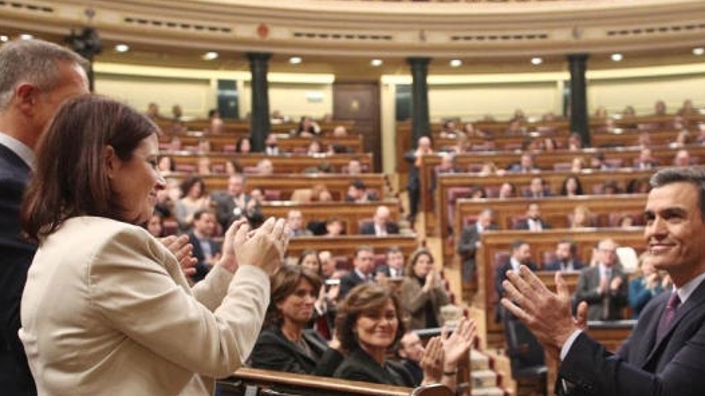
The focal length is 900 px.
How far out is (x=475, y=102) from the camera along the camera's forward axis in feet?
50.0

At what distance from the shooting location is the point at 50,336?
3.76ft

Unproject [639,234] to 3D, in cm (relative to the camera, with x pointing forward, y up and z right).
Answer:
(725, -30, 231)

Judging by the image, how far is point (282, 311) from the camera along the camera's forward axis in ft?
9.99

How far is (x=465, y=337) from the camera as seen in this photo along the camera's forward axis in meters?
2.23

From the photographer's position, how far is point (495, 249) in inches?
282

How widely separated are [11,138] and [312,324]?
3.52m

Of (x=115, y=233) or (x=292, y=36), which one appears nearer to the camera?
(x=115, y=233)

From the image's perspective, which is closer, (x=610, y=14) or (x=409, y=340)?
(x=409, y=340)

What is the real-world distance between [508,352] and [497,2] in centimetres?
755

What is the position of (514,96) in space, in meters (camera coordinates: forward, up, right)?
(15.18, 1.69, 2.71)

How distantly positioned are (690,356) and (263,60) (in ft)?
36.0

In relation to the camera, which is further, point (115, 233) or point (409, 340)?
point (409, 340)

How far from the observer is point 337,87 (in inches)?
583

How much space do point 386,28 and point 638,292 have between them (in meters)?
7.20

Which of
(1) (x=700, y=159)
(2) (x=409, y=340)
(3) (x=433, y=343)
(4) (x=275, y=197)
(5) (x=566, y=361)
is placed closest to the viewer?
(5) (x=566, y=361)

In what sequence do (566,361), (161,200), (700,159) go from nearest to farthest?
(566,361) < (161,200) < (700,159)

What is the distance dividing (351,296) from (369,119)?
12.2 m

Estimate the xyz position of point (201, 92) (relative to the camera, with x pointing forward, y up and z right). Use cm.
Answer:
(1428, 167, -239)

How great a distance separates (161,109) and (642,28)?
715cm

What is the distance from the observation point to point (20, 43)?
1.55 metres

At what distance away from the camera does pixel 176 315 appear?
1140mm

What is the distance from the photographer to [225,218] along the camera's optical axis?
733 centimetres
